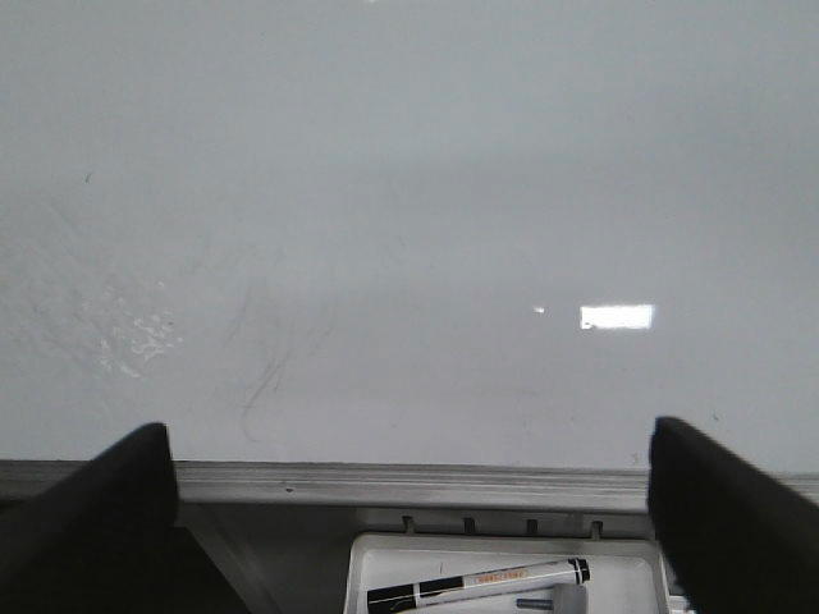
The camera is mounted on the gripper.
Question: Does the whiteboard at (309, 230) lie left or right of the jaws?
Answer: left

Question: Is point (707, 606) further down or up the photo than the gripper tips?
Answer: down

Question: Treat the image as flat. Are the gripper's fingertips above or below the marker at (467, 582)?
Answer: above

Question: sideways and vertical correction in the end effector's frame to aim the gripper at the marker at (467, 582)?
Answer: 36 mm right / 244 mm down

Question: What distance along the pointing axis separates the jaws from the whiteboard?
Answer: about 186 mm

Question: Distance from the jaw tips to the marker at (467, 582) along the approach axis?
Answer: about 214 mm

